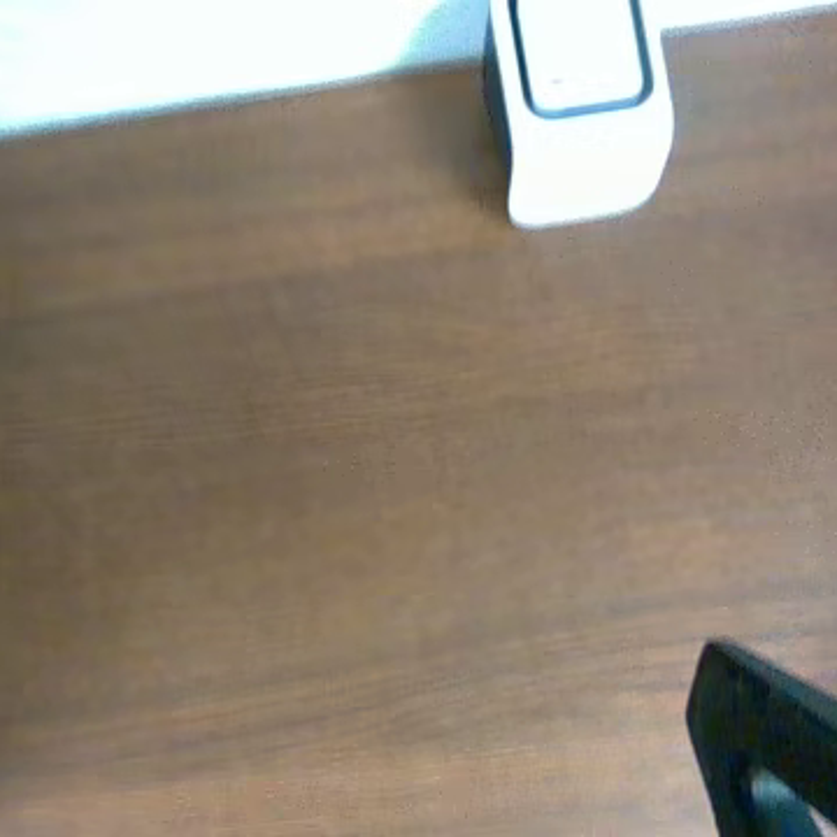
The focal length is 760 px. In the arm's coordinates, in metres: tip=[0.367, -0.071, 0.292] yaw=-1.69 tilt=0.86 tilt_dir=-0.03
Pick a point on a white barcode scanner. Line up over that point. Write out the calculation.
White barcode scanner: pixel (577, 66)
Spot straight below the gripper: (376, 729)
Offset right in the picture ≈ 0.122 m
Offset up in the picture ≈ 0.347 m
Picture right, in the arm's axes = (cos(yaw), sin(yaw)) = (cos(-1.69), sin(-1.69)) = (-0.119, -0.993)
Picture up, in the arm's axes = (-sin(yaw), cos(yaw)) = (0.993, -0.119)
Move = offset right × picture right + offset up × picture up = 0.122 × (-0.119, -0.993) + 0.347 × (0.993, -0.119) = (0.330, -0.162) m
Goal = tip + move = (0.367, -0.071) + (0.330, -0.162) = (0.697, -0.233) m
Length of the move = √(0.330² + (-0.162)²) = 0.368 m
Lined up to begin with (within 0.02 m)? 0.368 ≥ 0.02, so no
